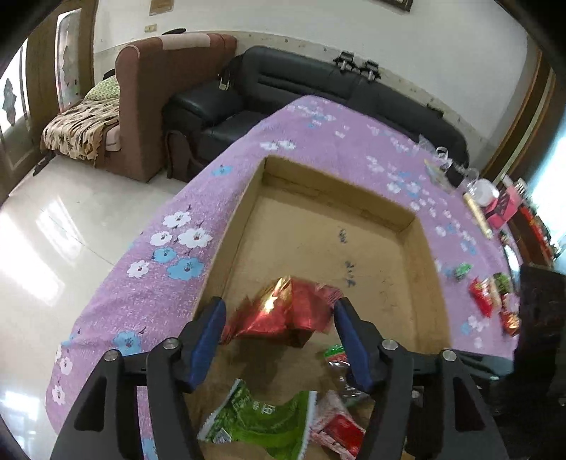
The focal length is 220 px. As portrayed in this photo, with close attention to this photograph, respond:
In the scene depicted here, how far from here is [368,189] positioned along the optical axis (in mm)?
232

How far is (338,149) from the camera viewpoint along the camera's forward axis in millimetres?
354

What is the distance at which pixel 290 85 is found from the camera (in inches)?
44.89

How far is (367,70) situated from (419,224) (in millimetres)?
1444

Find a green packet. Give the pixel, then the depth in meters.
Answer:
[262, 421], 0.086 meters

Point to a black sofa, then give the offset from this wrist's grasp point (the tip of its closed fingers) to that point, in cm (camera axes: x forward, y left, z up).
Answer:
(318, 81), offset (96.6, -25.2, 108.3)

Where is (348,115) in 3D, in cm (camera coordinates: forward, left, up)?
(51.9, -19.5, 36.7)

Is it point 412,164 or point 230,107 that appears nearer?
point 412,164

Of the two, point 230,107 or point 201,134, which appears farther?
point 230,107

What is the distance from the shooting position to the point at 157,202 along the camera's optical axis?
112.4 centimetres

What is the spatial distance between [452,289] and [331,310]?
0.245 metres

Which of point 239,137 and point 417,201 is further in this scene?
point 239,137

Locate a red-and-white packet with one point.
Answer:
(336, 428)

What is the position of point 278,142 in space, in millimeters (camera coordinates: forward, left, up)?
(309, 2, 157)

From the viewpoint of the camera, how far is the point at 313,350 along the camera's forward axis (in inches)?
5.77

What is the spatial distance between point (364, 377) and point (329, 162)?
12.18 inches

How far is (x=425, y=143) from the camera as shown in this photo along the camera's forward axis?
966 mm

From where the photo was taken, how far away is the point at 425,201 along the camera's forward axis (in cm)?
33.8

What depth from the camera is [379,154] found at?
40.8 centimetres

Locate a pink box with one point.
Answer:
(502, 208)

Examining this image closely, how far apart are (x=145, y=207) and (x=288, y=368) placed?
1.267 meters

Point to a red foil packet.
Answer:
[283, 311]

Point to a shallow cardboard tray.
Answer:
[336,184]
